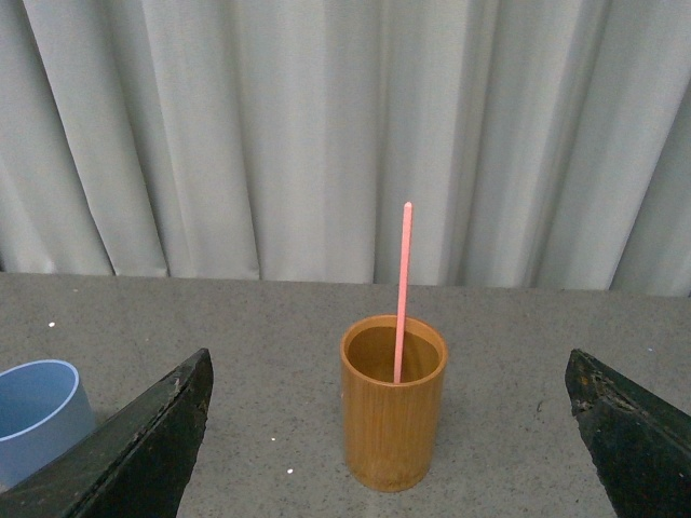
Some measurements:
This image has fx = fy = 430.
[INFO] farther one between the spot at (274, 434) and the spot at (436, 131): the spot at (436, 131)
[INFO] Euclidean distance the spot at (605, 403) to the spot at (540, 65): 52.8cm
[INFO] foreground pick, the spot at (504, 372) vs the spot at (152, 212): the spot at (504, 372)
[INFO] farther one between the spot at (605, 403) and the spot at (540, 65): the spot at (540, 65)
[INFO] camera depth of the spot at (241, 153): 55.4cm
